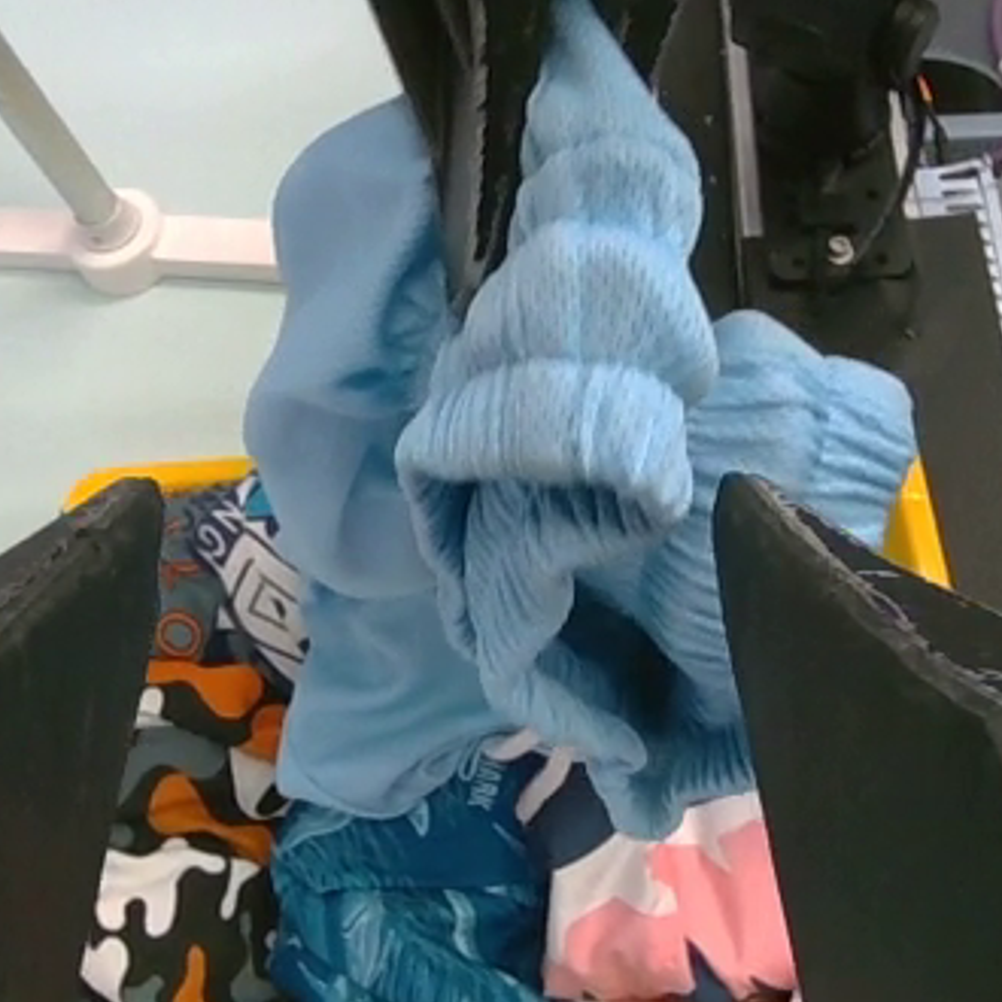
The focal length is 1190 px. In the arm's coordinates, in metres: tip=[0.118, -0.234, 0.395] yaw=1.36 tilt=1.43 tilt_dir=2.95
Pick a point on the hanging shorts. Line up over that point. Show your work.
Hanging shorts: at (532, 393)
Where the gripper would land: (483, 608)
Error right in the image ≈ 0.014 m
Error up in the image ≈ 0.012 m
Image right, in the arm's axes = (cos(yaw), sin(yaw)) = (cos(1.36), sin(1.36)) = (0.209, 0.978)
Image up, in the arm's axes = (-sin(yaw), cos(yaw)) = (-0.978, 0.209)
Move = error right × image right + error up × image up = 0.014 × (0.209, 0.978) + 0.012 × (-0.978, 0.209) = (-0.009, 0.016) m
Target = tip + move = (0.118, -0.234) + (-0.009, 0.016) = (0.109, -0.218) m
Length of the move = √((-0.009)² + 0.016²) = 0.018 m
Lined up before moving (within 0.02 m)? 0.018 < 0.02, so yes
